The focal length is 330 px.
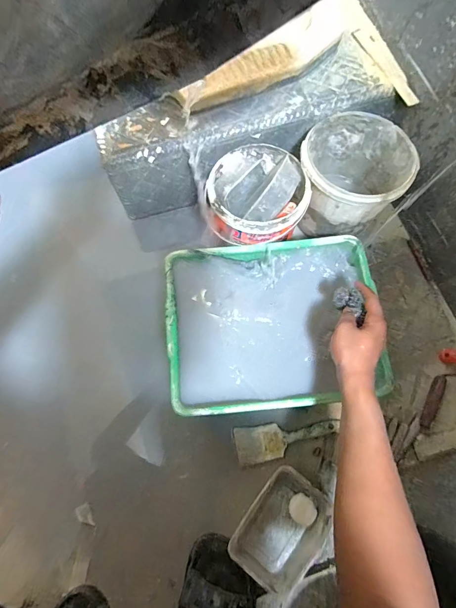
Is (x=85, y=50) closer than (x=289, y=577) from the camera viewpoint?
Yes

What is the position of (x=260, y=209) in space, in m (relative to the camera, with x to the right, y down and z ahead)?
(0.060, -0.173, 0.616)

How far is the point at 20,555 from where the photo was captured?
1.972ft

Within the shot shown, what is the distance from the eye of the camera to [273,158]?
67.6cm

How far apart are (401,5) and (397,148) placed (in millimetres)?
262

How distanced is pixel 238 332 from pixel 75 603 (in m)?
0.53

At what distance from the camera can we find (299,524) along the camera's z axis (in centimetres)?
60.0

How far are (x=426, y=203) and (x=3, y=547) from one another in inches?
41.30

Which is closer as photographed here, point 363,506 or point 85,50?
point 85,50

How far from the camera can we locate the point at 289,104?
65.2cm

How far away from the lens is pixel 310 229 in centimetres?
73.3

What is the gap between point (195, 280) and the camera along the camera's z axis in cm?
64.2

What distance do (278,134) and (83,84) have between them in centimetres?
45.4

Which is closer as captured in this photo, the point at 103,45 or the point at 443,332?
the point at 103,45

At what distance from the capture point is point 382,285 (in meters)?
0.74

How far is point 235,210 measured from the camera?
762 millimetres

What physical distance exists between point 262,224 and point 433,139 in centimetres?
38.2

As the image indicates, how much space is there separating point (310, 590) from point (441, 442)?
351 millimetres

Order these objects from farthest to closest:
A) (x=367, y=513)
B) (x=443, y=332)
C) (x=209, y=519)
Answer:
(x=443, y=332) → (x=209, y=519) → (x=367, y=513)

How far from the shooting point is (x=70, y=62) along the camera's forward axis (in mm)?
313

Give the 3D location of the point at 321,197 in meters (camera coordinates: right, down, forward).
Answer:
(0.178, -0.202, 0.635)

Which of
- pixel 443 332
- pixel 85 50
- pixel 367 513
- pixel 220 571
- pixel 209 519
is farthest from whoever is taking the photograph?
pixel 443 332

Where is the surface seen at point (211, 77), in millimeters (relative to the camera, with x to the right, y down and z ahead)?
(-30, -413, 610)
